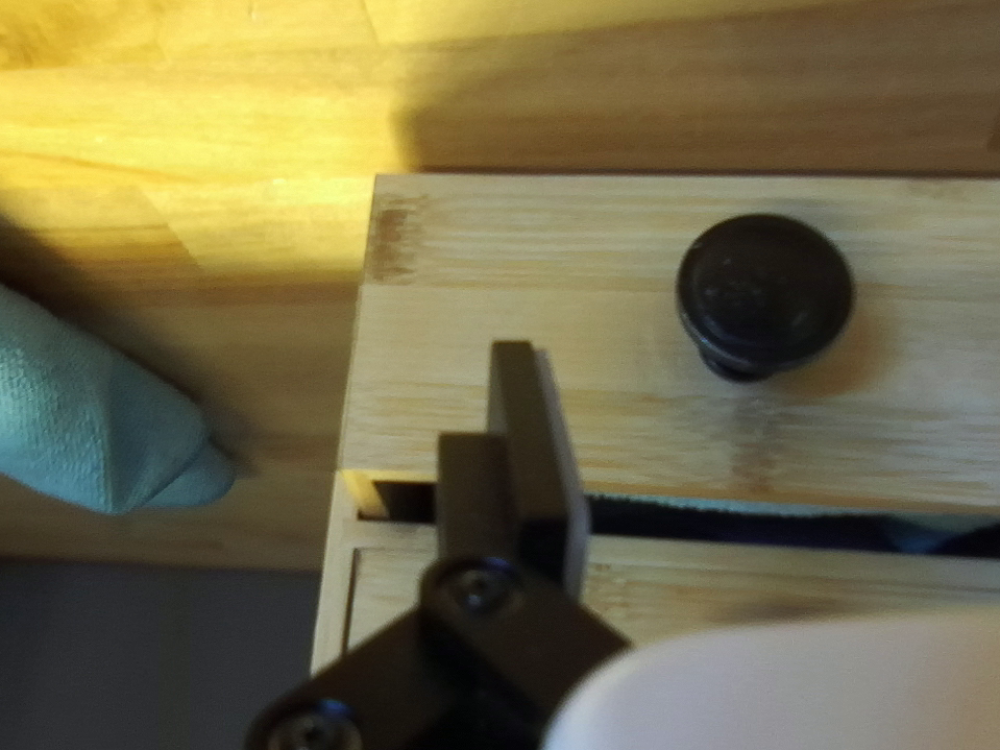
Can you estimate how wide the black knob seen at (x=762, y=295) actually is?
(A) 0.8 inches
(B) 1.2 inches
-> B
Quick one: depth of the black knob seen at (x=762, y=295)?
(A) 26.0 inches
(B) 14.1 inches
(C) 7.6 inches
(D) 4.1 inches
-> C
